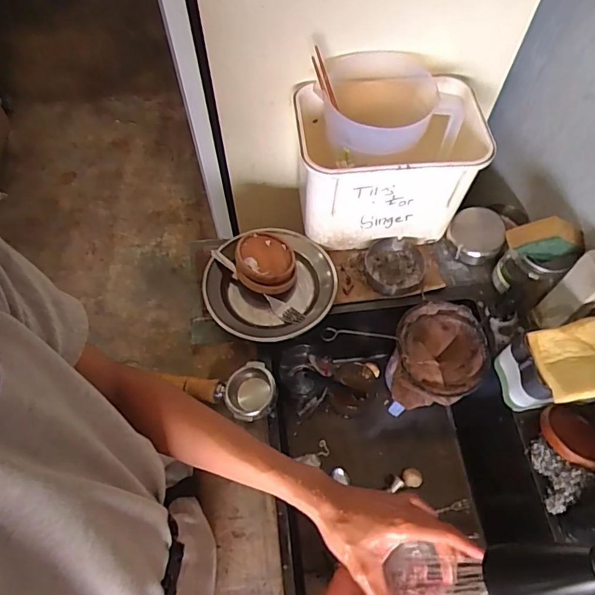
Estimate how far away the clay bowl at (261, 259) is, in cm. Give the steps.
Edges: (264, 231), (264, 294)
True size ≈ 10.3 cm
Apparent size = 294 − 231 = 63 px
Focal length ≈ 460 px
Depth = focal length × true size / apparent size = 460 × 10.3 / 63 = 75.2 cm
